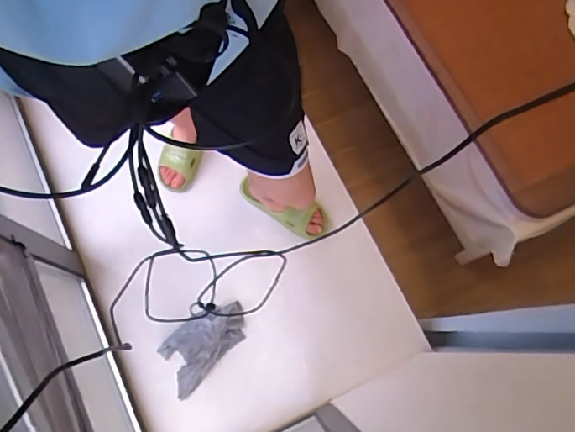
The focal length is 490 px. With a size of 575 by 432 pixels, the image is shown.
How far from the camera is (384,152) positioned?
2025 mm

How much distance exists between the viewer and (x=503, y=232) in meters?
1.515

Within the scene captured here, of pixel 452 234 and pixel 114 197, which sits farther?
pixel 452 234

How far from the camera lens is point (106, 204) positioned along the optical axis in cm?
129.4

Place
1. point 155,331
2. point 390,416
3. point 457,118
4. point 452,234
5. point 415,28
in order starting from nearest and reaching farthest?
point 390,416 < point 155,331 < point 457,118 < point 415,28 < point 452,234

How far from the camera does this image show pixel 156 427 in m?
1.180

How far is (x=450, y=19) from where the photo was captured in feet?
5.799

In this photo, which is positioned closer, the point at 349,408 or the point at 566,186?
the point at 349,408

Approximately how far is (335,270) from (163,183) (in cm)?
52.0

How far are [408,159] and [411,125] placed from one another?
231mm

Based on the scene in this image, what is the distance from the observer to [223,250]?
1.354m

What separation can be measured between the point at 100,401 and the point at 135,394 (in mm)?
86

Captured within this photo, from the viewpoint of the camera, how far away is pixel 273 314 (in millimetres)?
1296

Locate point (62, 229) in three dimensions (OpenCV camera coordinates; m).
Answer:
(-0.593, 0.036, 1.287)

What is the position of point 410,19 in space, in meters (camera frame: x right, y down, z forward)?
(0.428, -0.685, 1.710)

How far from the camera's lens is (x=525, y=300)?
181.2 cm

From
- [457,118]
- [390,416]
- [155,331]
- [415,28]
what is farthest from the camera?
[415,28]

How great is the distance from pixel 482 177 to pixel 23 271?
1301 mm

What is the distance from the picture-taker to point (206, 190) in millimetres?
1375

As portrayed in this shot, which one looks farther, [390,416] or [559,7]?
[559,7]

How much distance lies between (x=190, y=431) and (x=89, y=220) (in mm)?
595

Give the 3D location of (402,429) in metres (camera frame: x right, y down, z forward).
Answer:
(0.262, 0.486, 1.112)

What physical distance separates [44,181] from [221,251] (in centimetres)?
51.3
